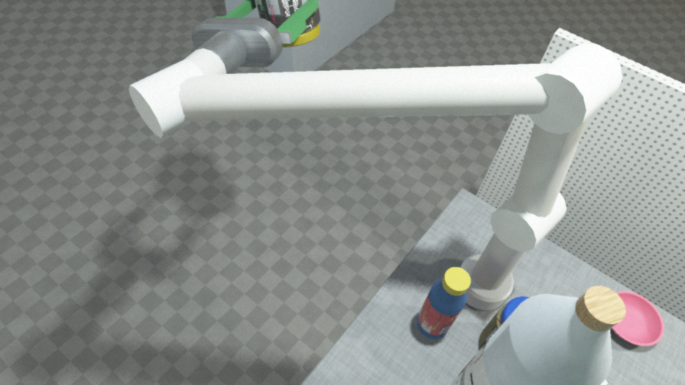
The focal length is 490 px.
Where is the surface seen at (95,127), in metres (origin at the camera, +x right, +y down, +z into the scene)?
(-0.917, -0.240, 1.816)

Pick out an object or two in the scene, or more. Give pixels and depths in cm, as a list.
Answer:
- bottle (443, 303): 58.0 cm
- bowl (639, 321): 69.0 cm

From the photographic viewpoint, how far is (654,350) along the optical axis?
26.38 inches

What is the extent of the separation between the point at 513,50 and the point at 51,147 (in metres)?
1.962

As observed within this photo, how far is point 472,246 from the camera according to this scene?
2.462ft

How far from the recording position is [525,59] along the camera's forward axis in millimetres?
2222

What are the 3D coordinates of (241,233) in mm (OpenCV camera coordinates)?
(-330, 133, 1588)

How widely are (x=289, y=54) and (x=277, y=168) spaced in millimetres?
473

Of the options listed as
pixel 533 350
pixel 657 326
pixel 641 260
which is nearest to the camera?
pixel 533 350

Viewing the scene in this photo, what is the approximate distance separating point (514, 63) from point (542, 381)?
6.671 ft

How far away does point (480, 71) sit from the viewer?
0.431m

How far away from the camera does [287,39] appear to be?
0.585m

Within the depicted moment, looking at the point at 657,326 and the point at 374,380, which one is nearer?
the point at 374,380

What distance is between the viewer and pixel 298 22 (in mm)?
602

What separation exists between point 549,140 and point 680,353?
0.439 meters

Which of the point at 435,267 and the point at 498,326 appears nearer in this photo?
the point at 498,326

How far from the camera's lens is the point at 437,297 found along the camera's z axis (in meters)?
0.584

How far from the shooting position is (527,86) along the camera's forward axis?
419mm
